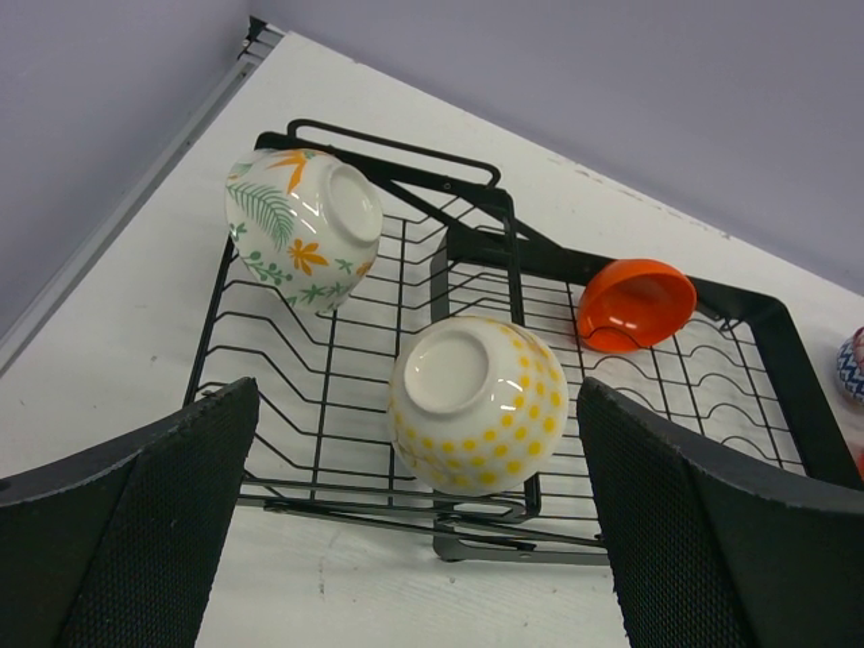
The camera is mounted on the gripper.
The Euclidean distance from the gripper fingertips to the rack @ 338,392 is 300 millimeters.
